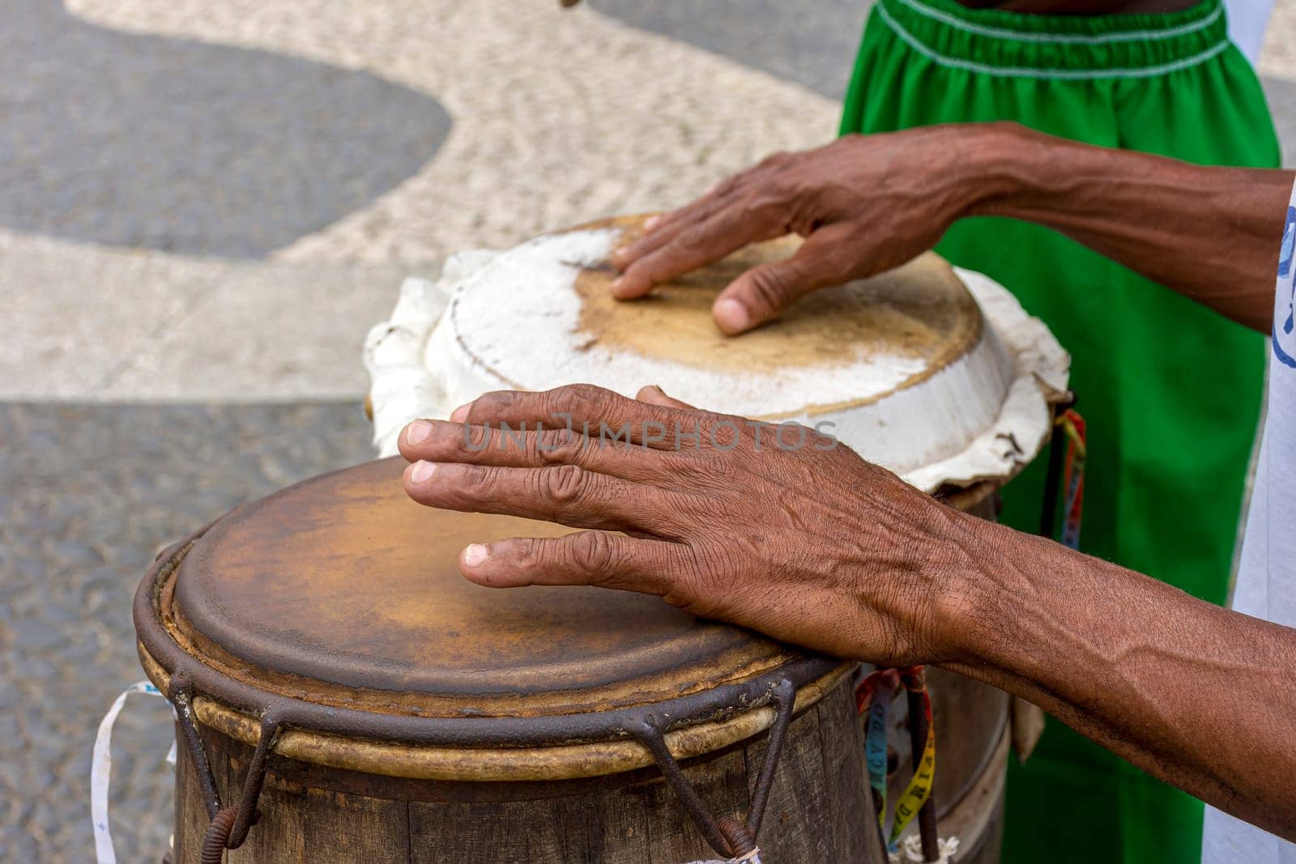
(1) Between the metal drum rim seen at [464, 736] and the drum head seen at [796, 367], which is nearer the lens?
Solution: the metal drum rim
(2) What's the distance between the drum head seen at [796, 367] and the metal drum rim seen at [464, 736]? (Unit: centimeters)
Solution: 27.1 centimeters
